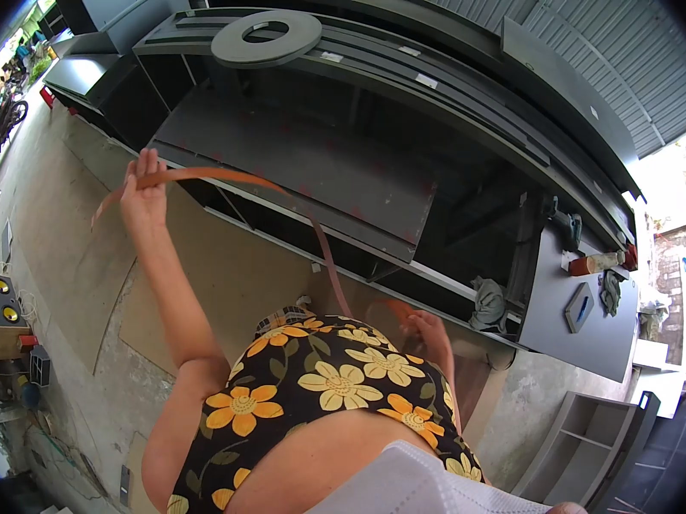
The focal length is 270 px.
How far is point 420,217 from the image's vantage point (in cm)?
73.3

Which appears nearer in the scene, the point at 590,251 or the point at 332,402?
the point at 332,402

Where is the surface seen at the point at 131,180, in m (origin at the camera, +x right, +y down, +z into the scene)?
(-0.308, -0.112, 0.284)

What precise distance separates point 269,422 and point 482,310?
71.8 centimetres

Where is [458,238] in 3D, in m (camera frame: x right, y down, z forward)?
(0.617, -0.100, 1.325)

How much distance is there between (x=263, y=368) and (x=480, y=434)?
1.525 meters

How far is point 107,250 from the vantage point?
111.1 centimetres

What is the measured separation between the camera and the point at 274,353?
10.30 inches

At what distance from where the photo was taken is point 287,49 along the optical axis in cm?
53.0

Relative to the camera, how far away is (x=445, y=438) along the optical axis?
20.9 cm

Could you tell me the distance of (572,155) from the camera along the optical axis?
1.929ft

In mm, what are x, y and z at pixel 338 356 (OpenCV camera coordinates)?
(-5, 107, 273)

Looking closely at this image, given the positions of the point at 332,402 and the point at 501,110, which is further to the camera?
the point at 501,110

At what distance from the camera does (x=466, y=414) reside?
1.172 metres

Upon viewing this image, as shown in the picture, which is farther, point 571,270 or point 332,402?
point 571,270

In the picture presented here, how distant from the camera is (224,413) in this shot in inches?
7.27

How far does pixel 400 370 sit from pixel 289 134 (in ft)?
2.528

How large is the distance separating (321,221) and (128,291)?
130.1 cm

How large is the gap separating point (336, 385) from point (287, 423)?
66 millimetres

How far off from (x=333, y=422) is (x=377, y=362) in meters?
0.105

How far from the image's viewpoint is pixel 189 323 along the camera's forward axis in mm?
320
